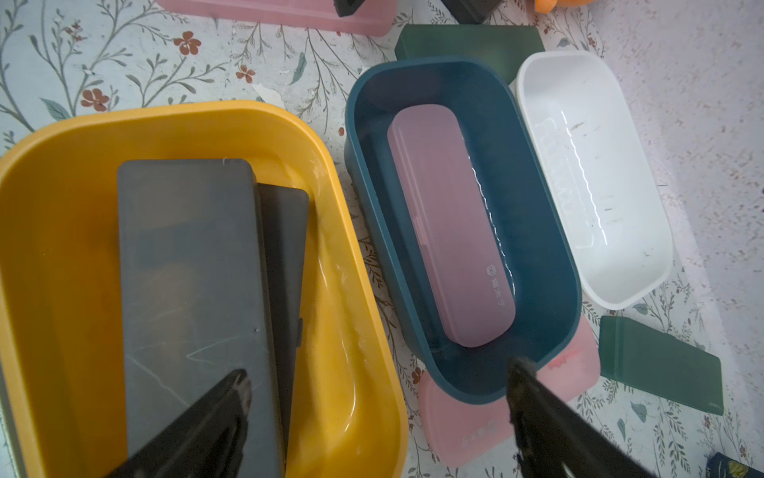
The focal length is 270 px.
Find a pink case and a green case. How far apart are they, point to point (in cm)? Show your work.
Pink case: pixel (431, 156), depth ≈ 25.6 cm
Green case: pixel (646, 359), depth ≈ 31.7 cm
Difference across the image ≈ 34.0 cm
Depth difference = 31.7 − 25.6 = 6.1 cm
Total distance = √(difference across the image² + depth difference²) = √(34.0² + 6.1²) = 34.5 cm
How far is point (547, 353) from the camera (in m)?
0.213
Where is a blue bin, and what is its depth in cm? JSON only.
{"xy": [452, 82], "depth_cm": 25.2}
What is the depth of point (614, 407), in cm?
32.0
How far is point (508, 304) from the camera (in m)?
0.256
